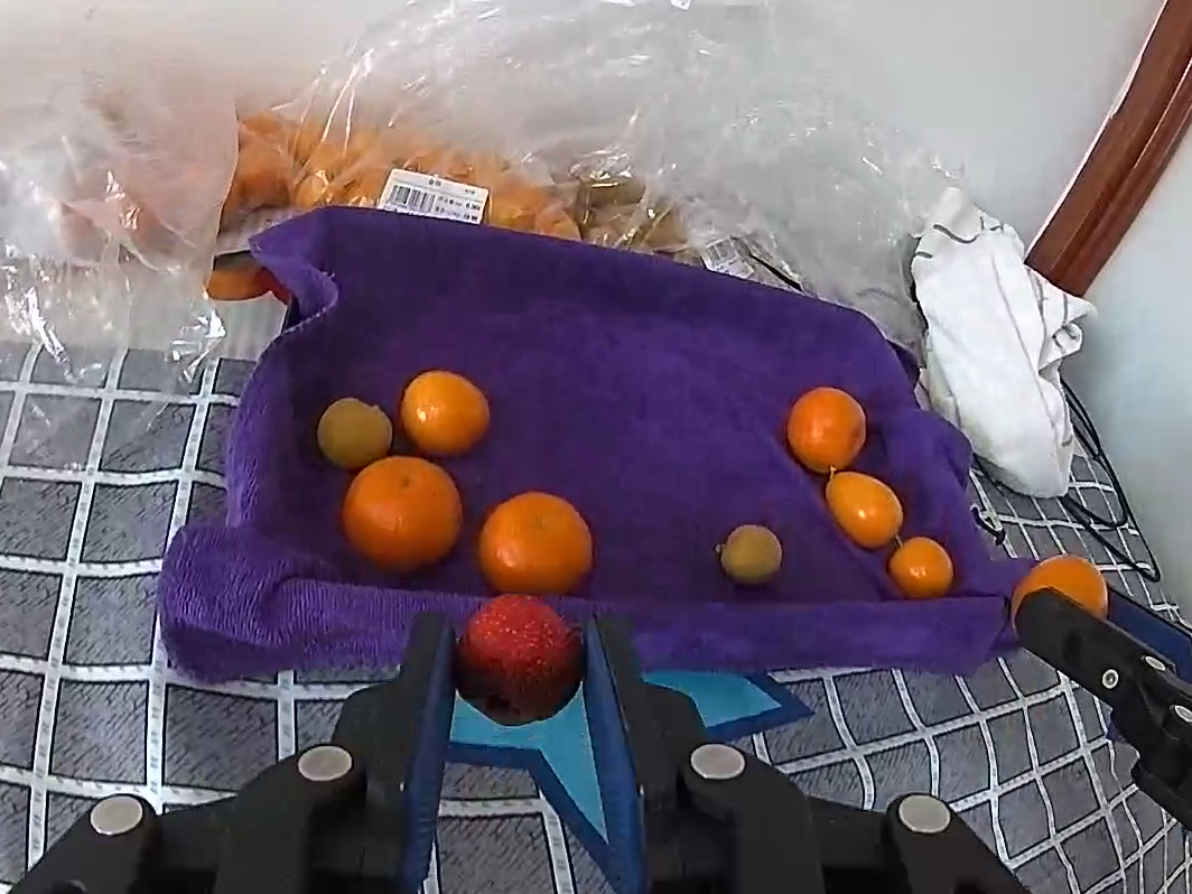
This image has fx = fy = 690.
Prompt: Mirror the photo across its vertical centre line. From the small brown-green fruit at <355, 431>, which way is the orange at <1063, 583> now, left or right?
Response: left

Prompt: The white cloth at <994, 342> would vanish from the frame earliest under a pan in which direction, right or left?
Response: left

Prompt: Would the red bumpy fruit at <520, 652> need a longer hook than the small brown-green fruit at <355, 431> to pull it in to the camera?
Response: no

